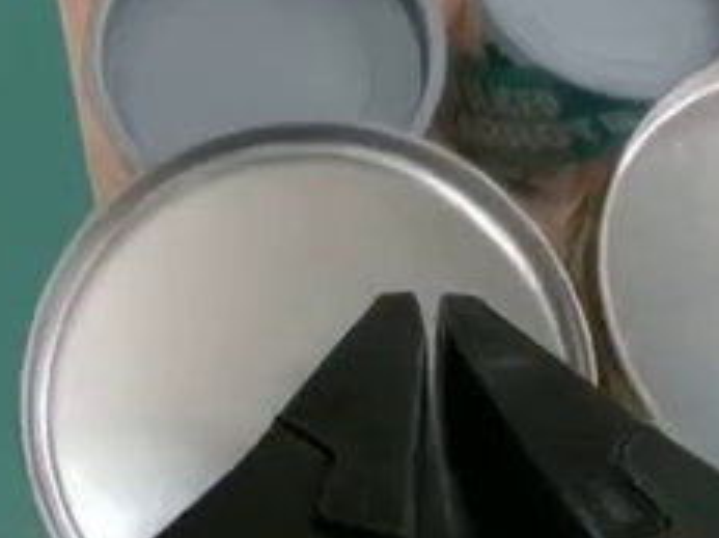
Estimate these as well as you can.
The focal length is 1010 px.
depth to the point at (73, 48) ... 9.2 inches
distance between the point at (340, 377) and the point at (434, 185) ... 1.7 inches
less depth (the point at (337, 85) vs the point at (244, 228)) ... the point at (244, 228)
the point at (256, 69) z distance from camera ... 7.1 inches
